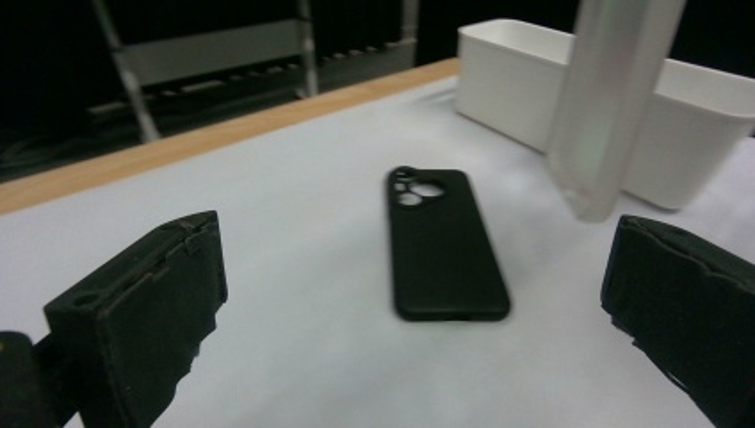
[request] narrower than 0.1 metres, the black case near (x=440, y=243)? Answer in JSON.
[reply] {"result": true}
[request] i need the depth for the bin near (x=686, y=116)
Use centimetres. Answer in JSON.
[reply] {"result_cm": 29.2}
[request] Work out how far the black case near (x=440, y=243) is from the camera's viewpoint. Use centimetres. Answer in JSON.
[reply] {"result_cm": 28.7}
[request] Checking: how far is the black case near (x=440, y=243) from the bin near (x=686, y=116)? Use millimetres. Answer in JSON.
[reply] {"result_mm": 211}
